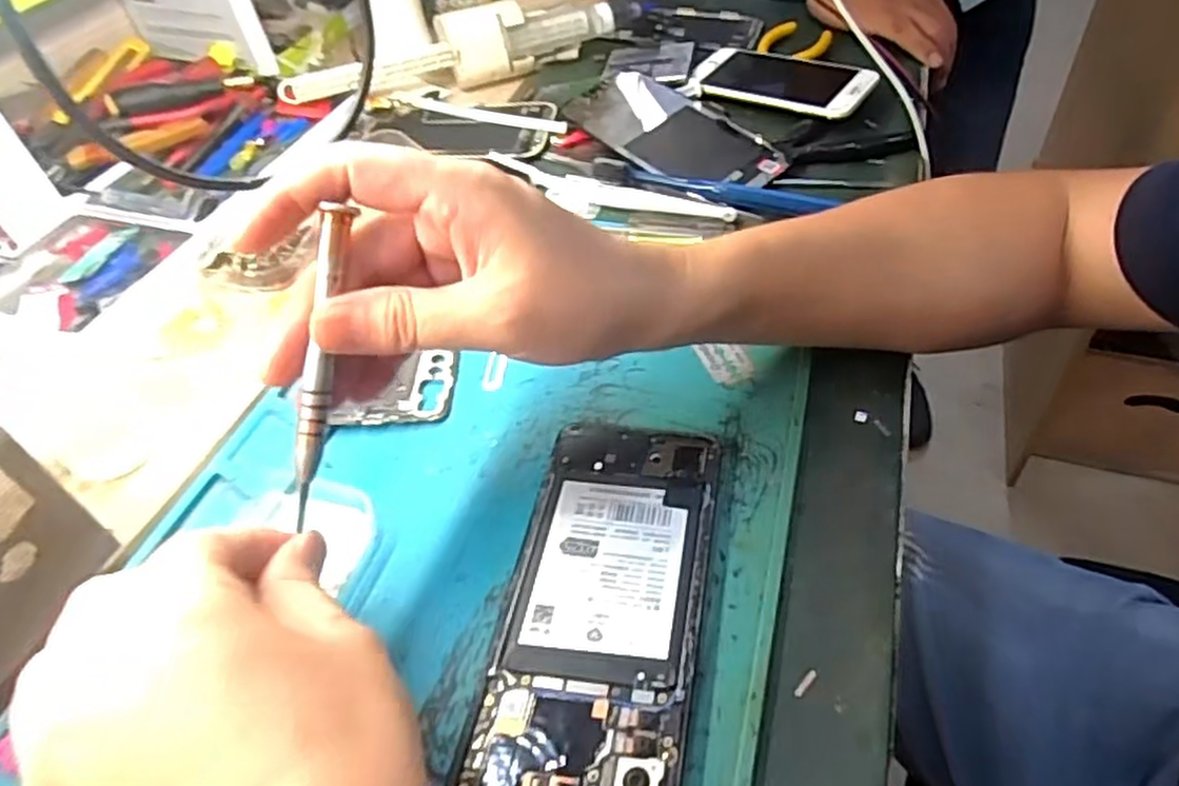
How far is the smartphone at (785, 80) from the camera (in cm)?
55.3
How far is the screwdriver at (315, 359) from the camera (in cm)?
24.8
